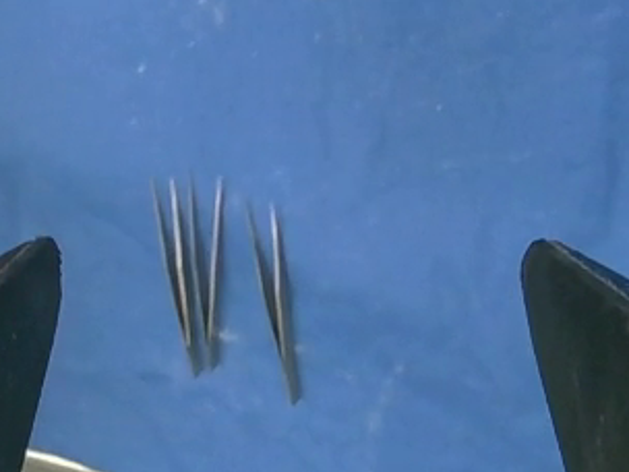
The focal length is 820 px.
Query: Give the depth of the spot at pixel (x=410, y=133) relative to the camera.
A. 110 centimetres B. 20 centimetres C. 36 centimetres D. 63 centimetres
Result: C
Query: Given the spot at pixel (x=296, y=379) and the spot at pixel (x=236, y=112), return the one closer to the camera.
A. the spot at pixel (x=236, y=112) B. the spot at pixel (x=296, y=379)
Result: A
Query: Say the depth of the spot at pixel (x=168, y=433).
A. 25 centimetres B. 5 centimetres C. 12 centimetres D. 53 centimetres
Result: D
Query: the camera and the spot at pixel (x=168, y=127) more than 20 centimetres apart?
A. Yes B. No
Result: A
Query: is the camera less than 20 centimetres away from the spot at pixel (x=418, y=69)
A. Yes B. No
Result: B
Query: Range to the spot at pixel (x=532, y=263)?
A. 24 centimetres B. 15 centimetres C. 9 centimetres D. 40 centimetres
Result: B
